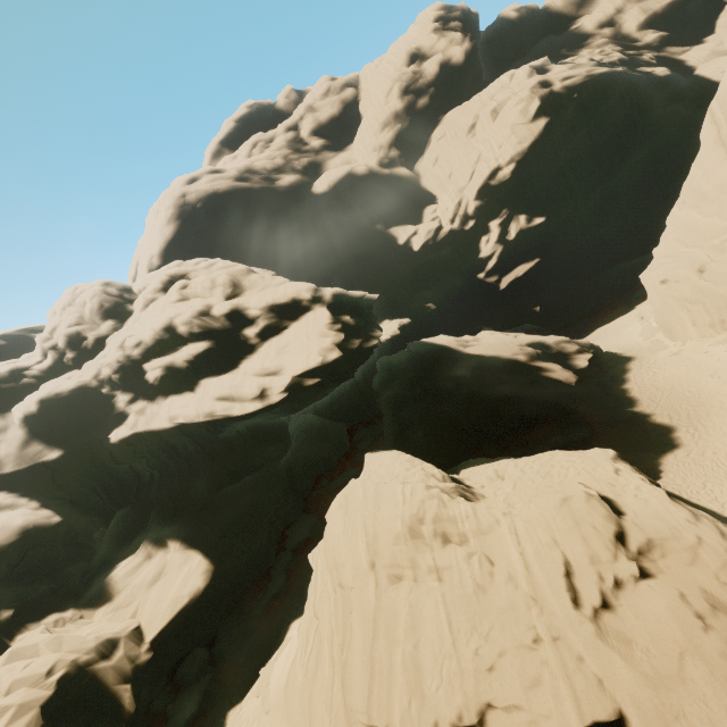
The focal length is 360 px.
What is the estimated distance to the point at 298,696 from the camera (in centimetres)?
1475

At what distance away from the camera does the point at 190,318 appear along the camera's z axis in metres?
28.3

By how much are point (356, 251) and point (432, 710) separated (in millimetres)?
67843

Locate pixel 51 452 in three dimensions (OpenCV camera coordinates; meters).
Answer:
(-23.52, 6.73, 27.42)

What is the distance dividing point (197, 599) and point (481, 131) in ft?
233

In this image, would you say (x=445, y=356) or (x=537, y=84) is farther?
(x=537, y=84)

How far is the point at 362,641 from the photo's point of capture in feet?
37.7

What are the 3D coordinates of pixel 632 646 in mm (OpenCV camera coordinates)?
(6738, 7109, 9117)

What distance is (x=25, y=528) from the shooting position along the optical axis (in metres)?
22.9

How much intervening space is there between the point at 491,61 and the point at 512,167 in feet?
132

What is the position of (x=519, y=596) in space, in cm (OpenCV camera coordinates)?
(462, 690, 1075)

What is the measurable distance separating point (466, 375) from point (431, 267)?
38.6 metres

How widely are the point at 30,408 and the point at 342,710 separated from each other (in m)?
31.0

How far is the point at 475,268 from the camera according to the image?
204 ft

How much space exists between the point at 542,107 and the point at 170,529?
70.5 meters

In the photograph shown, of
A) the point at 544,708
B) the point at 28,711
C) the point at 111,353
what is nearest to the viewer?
the point at 544,708

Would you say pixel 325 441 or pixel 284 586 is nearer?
pixel 284 586

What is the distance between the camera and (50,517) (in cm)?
2438

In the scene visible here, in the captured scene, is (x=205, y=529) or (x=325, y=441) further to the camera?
(x=325, y=441)

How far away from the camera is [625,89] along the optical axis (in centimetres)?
5472

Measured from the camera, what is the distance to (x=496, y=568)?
11.7 m

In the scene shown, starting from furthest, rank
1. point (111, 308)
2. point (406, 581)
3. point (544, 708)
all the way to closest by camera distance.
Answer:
point (111, 308) → point (406, 581) → point (544, 708)

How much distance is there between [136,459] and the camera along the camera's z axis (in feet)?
91.2
